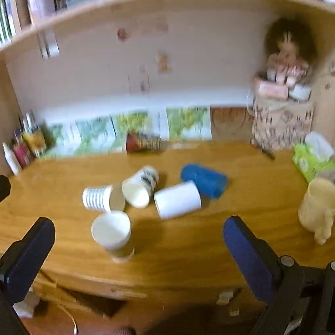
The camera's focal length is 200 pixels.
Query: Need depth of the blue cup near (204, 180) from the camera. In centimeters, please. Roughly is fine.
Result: 43 cm.
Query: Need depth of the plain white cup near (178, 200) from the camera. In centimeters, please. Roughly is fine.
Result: 40 cm.
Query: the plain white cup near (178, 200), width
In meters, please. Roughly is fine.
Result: 0.06 m.
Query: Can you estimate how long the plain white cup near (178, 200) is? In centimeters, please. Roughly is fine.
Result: 9 cm.
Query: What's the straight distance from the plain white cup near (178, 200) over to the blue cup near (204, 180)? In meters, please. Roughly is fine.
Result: 0.08 m.
